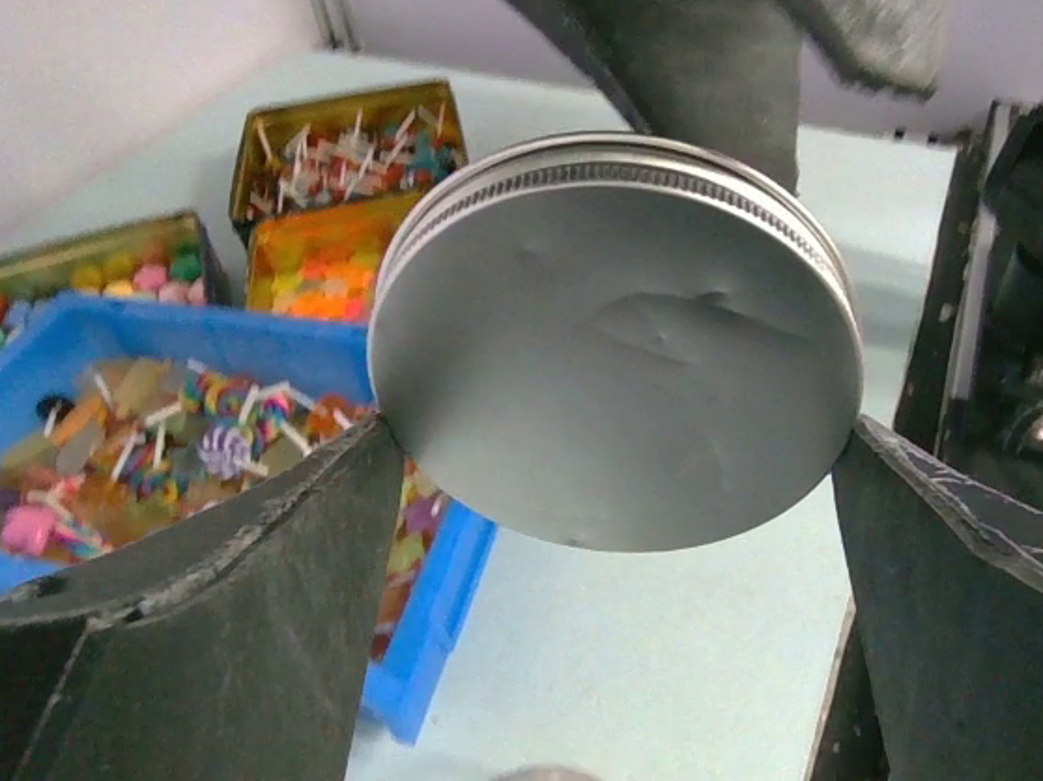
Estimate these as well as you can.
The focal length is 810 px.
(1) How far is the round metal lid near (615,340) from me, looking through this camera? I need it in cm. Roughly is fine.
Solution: It's roughly 12 cm from the lens.
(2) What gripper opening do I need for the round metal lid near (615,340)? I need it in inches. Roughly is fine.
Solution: roughly 3 in
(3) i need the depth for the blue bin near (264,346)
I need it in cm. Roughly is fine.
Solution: Somewhere near 40 cm.
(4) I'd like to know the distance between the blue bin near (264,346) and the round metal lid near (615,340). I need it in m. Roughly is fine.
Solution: About 0.33 m, straight-line.
